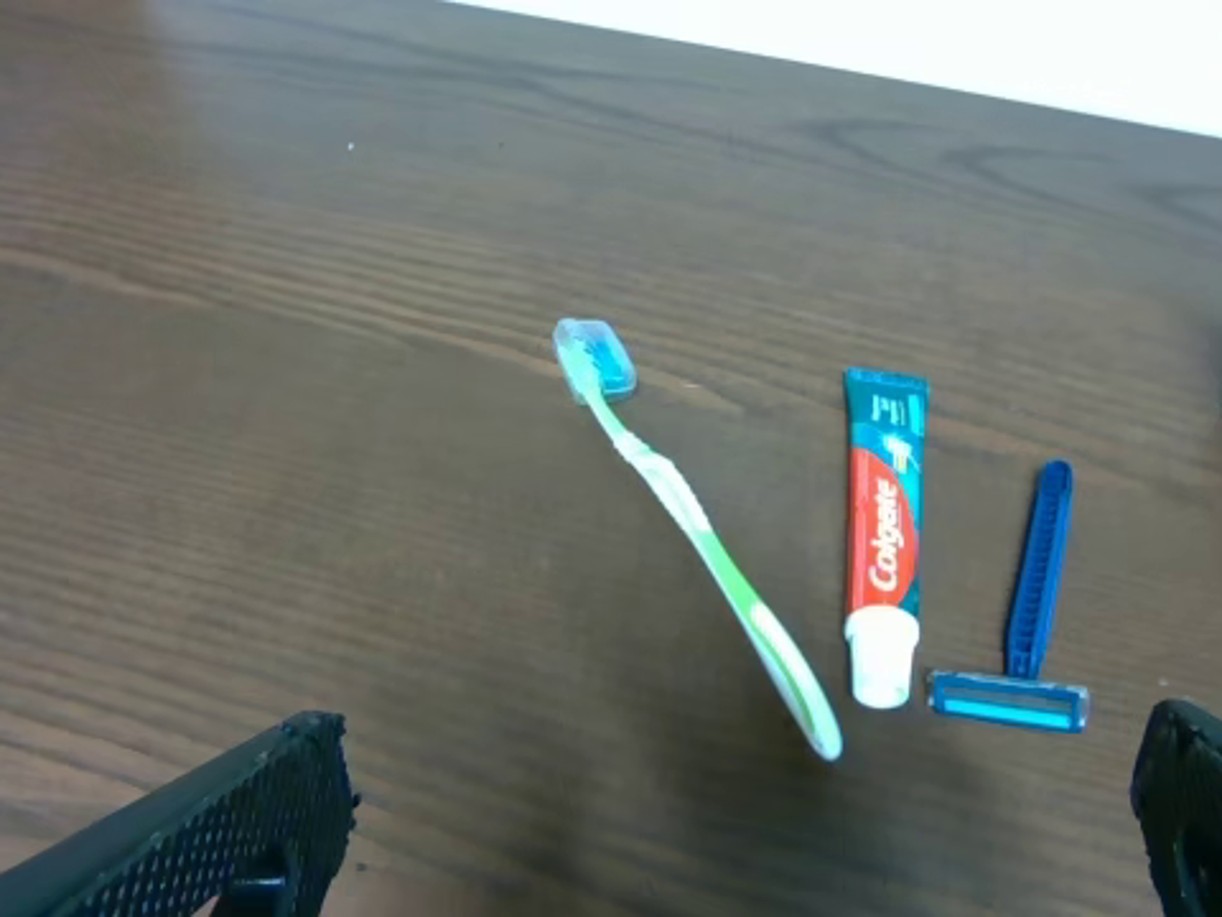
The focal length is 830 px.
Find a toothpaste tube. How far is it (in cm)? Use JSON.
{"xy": [887, 396], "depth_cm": 31.8}
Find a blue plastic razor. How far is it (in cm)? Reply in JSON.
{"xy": [1006, 699], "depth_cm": 24.2}
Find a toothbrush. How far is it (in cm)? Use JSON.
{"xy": [594, 357], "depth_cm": 31.8}
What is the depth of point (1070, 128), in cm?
53.1
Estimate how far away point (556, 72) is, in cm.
50.9
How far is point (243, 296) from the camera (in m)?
0.339
